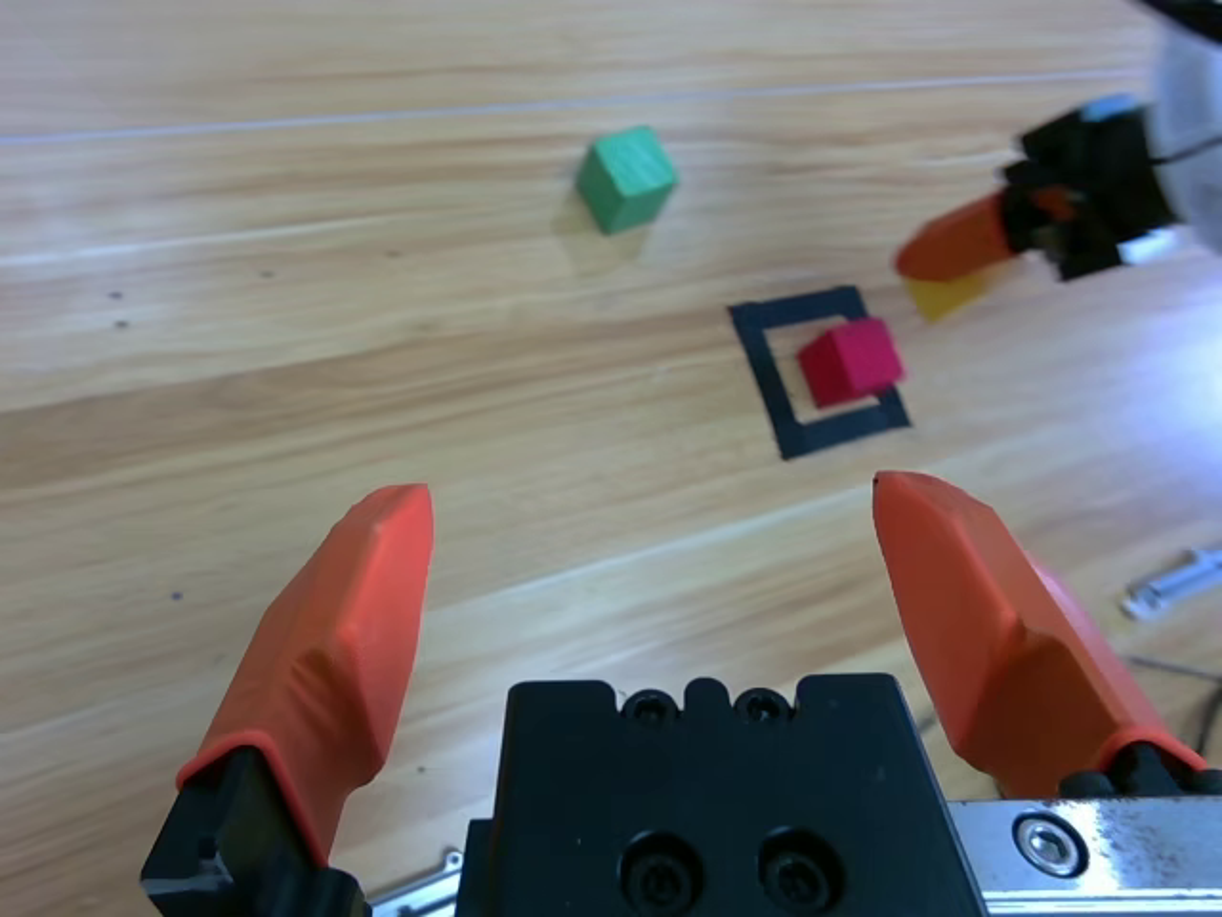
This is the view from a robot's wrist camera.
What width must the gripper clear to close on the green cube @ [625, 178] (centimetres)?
5.3 centimetres

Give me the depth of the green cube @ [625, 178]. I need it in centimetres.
42.2 centimetres

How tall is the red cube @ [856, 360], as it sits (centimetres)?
4.4 centimetres

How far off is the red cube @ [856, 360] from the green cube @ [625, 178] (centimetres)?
16.8 centimetres

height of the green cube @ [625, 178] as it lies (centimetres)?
4.1 centimetres

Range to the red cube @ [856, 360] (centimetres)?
43.3 centimetres

